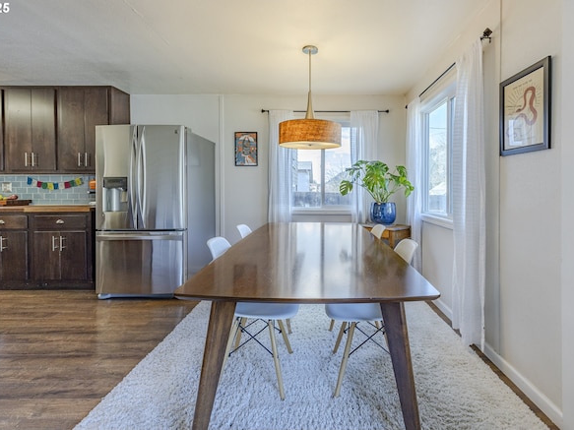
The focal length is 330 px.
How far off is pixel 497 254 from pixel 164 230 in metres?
2.93

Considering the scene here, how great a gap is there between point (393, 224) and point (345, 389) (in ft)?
8.68

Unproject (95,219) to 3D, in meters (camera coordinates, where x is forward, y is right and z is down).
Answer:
(3.72, -2.20, 0.06)

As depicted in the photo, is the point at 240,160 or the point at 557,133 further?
the point at 240,160

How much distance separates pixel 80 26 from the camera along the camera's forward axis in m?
2.56

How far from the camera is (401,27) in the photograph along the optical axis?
261 cm

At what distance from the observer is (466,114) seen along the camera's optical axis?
2.37 meters

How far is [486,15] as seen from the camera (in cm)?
227

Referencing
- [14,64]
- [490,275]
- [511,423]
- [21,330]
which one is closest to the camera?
[511,423]

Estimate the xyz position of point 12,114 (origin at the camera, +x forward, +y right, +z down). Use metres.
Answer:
(3.89, -3.31, -1.21)

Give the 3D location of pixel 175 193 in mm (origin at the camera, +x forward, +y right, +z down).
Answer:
(3412, -1161, -226)

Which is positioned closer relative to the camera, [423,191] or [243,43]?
[243,43]

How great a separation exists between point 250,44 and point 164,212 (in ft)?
5.98

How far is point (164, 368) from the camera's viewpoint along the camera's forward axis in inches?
79.2

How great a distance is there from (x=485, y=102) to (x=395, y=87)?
2.02 m

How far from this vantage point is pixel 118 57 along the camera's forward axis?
3180mm

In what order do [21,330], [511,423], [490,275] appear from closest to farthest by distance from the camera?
1. [511,423]
2. [490,275]
3. [21,330]

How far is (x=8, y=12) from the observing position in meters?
2.36

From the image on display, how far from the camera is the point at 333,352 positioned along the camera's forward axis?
219 cm

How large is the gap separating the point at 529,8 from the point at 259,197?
3276 millimetres

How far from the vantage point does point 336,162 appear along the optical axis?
4.49 metres

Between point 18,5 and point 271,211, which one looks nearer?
point 18,5

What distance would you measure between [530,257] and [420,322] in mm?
1198
